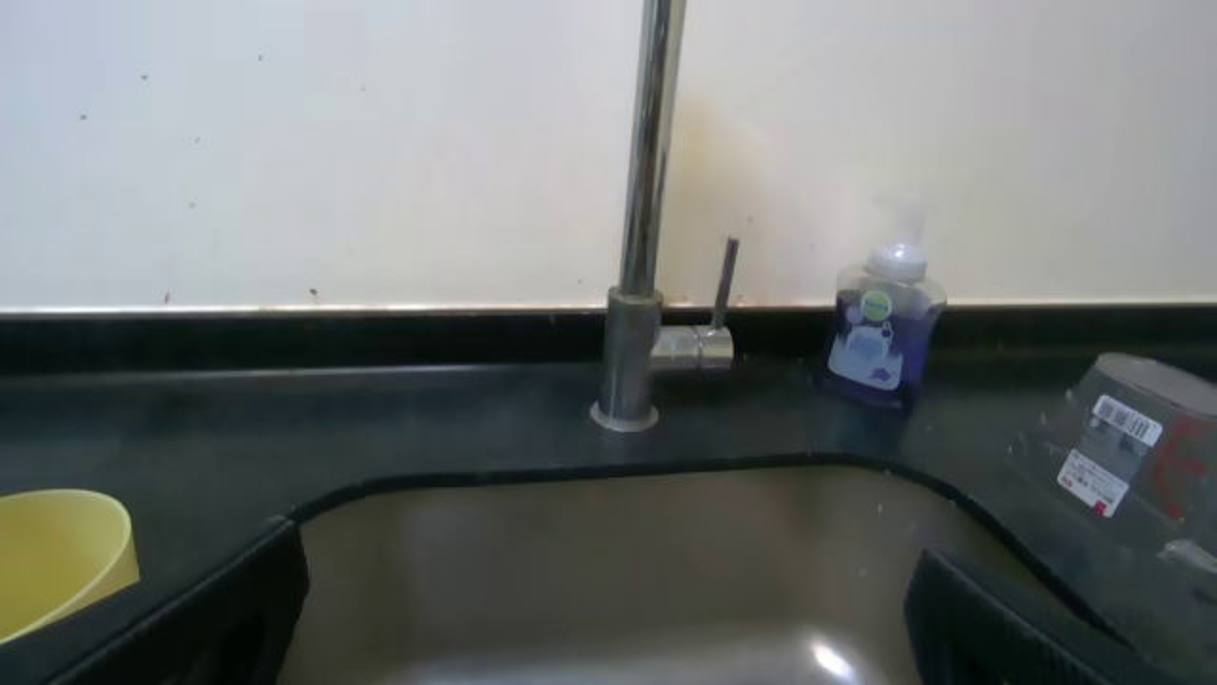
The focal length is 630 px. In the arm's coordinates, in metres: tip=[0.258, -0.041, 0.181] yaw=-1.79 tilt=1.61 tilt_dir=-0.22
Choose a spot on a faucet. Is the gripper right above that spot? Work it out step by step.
Faucet: pixel (647, 227)
Going straight down, the gripper lands: below the picture
Gap right in the picture ~ 0.019 m
Gap up in the picture ~ 0.318 m
Picture right, in the arm's axes = (cos(yaw), sin(yaw)) = (cos(-1.79), sin(-1.79)) = (-0.217, -0.976)
Picture up, in the arm's axes = (-sin(yaw), cos(yaw)) = (0.976, -0.217)
Move = gap right * picture right + gap up * picture up = 0.019 * (-0.217, -0.976) + 0.318 * (0.976, -0.217) = (0.306, -0.088) m
Goal = tip + move = (0.258, -0.041) + (0.306, -0.088) = (0.564, -0.129) m
Length of the move = sqrt(0.306**2 + (-0.088)**2) = 0.318 m
Lined up (within 0.02 m)? 0.318 >= 0.02, so no
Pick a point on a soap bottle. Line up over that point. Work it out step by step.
Soap bottle: pixel (885, 326)
Going straight down, the gripper lands: below the picture
Gap right in the picture ~ 0.207 m
Gap up in the picture ~ 0.364 m
Picture right, in the arm's axes = (cos(yaw), sin(yaw)) = (cos(-1.79), sin(-1.79)) = (-0.217, -0.976)
Picture up, in the arm's axes = (-sin(yaw), cos(yaw)) = (0.976, -0.217)
Move = gap right * picture right + gap up * picture up = 0.207 * (-0.217, -0.976) + 0.364 * (0.976, -0.217) = (0.310, -0.281) m
Goal = tip + move = (0.258, -0.041) + (0.310, -0.281) = (0.568, -0.322) m
Length of the move = sqrt(0.310**2 + (-0.281)**2) = 0.418 m
Lined up before the move (within 0.02 m)? 0.418 >= 0.02, so no
